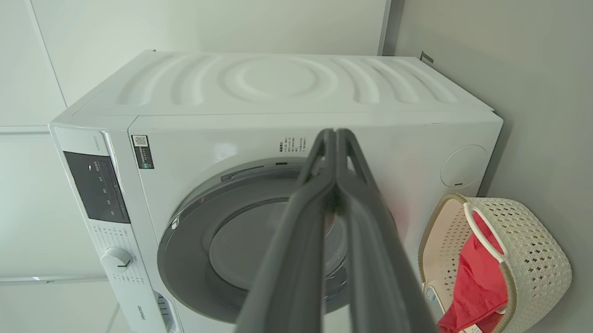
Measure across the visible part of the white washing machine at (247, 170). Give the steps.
True span: about 85.3 cm
Opposite edges: (87, 225), (470, 95)
Span in the image = sqrt((470 - 87)^2 + (225 - 95)^2) = 404 px
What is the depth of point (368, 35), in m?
1.14
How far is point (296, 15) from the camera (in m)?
1.06
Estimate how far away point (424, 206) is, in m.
0.66
